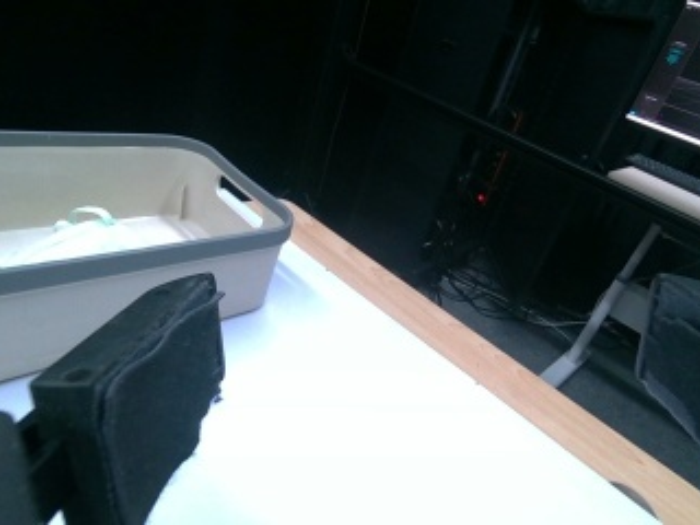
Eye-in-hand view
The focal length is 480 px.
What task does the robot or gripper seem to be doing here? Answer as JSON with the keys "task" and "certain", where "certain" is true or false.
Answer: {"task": "working at a table, possibly moving items into or out of a container", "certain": false}
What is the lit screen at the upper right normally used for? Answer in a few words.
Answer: Showing a computer's display
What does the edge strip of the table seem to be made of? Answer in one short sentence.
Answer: It seems to be made of light brown wood or a wood-look material.
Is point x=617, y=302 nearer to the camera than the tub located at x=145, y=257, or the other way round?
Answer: the tub located at x=145, y=257
